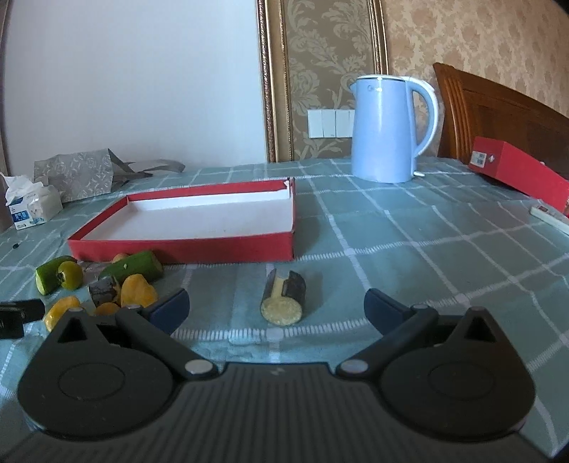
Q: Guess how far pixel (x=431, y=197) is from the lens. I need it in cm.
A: 44.0
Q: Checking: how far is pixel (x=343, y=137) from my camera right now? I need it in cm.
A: 79.8
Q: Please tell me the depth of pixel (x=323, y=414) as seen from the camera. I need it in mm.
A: 42
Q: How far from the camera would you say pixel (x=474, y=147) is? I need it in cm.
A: 57.5
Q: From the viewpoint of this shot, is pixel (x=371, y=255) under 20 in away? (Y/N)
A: Y.
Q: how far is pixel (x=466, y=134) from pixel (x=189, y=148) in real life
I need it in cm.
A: 99.3
